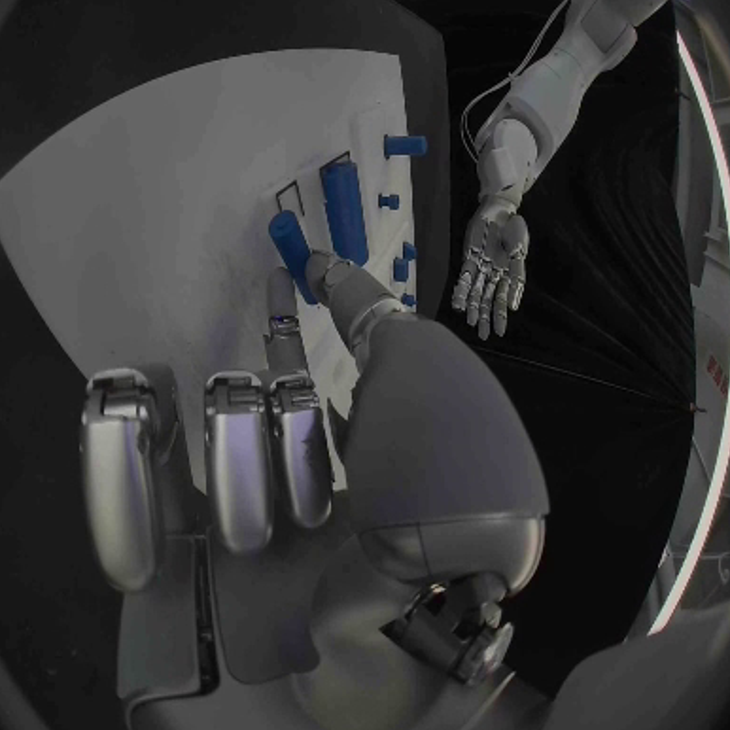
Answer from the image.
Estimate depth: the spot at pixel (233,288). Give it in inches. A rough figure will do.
approximately 5 inches
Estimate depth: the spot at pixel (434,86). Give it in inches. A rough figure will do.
approximately 15 inches
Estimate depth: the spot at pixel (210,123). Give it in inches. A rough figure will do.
approximately 3 inches
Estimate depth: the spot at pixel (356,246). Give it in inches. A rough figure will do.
approximately 7 inches
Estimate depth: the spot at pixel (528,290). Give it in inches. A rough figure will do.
approximately 32 inches
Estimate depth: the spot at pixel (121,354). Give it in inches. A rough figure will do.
approximately 3 inches
